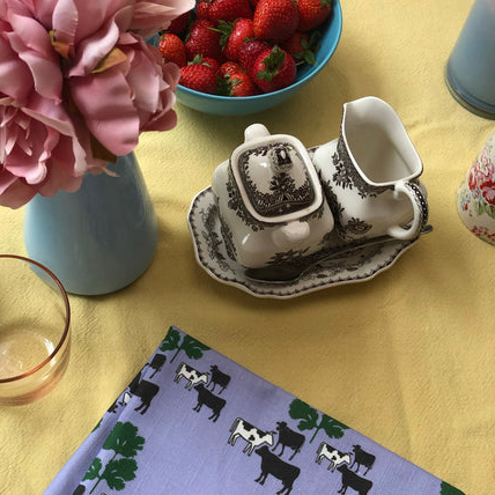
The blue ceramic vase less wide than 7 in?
Yes
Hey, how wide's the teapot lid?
Around 2.3 in
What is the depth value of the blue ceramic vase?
Around 27.8 in
